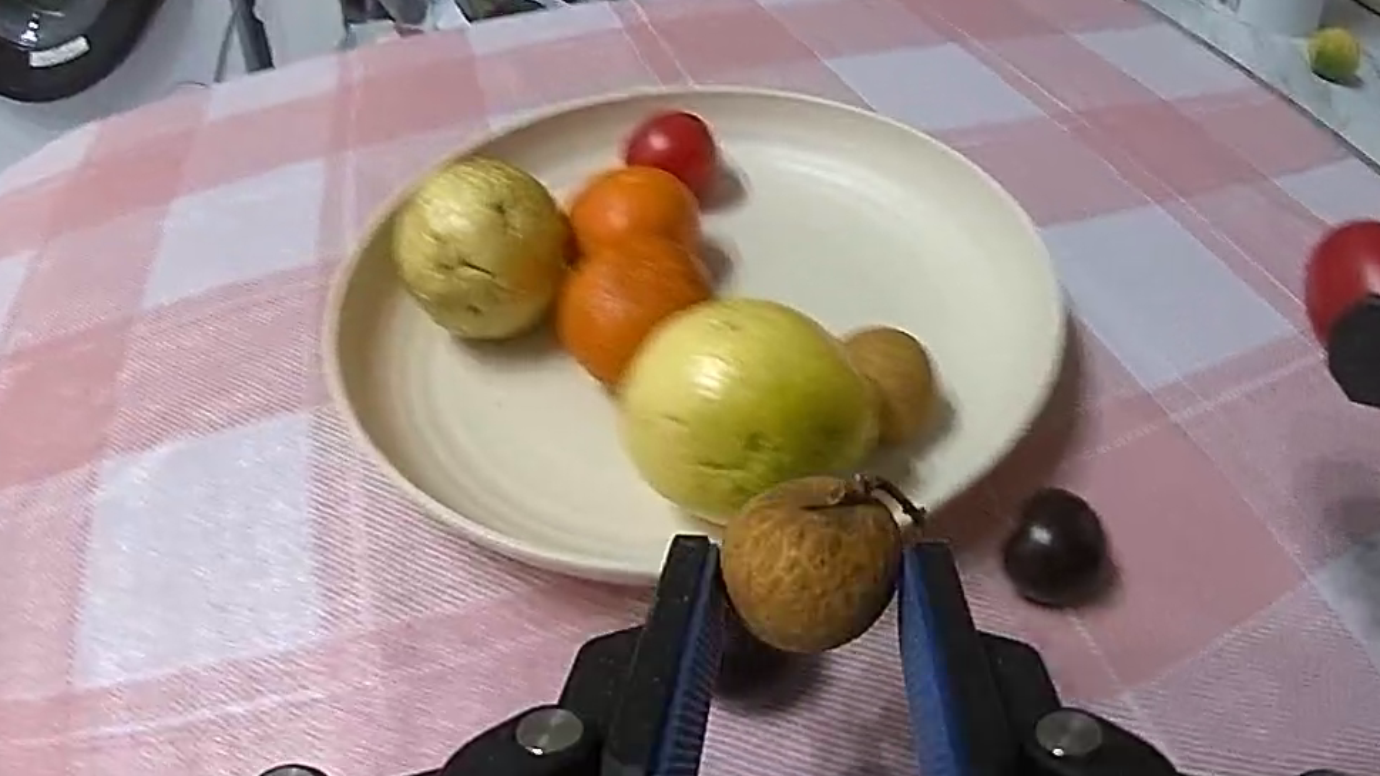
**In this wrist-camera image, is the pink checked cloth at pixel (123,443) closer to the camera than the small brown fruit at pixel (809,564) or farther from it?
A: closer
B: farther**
B

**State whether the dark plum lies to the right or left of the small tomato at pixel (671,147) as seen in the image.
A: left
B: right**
B

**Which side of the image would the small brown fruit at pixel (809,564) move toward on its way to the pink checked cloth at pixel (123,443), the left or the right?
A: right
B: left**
B

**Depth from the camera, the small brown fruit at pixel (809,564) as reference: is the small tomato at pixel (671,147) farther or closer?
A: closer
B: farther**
B

